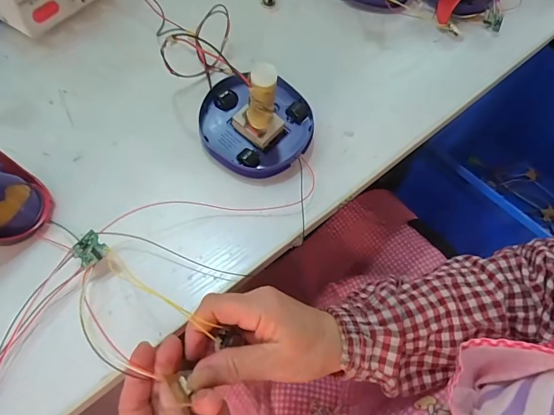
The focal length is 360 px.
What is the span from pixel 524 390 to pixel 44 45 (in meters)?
0.56

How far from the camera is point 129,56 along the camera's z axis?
41.3cm

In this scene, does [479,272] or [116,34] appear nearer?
[479,272]

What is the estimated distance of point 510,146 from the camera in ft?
2.58

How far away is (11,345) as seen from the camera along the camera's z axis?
10.47 inches

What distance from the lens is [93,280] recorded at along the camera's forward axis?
297 mm

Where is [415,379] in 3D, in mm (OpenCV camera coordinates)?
(115, 144, 300)

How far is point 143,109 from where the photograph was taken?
379 mm

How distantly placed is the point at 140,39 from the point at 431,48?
1.203 feet

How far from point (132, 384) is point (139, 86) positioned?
29.6cm

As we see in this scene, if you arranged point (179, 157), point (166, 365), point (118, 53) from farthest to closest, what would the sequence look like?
point (118, 53) > point (179, 157) > point (166, 365)

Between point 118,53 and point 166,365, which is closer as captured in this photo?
point 166,365

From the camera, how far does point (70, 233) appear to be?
31.5cm

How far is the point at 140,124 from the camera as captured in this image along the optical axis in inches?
14.63

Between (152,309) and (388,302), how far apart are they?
191 millimetres

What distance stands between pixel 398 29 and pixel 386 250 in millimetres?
301

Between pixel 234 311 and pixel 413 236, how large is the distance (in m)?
0.35

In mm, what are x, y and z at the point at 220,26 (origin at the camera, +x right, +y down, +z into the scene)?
(-63, -203, 405)

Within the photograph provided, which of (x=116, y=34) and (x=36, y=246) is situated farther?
(x=116, y=34)

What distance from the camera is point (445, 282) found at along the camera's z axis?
11.89 inches

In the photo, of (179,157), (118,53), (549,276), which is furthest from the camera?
(118,53)

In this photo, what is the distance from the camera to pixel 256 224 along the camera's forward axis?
33.1cm

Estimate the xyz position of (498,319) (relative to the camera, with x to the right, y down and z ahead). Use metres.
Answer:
(0.175, 0.089, 0.286)
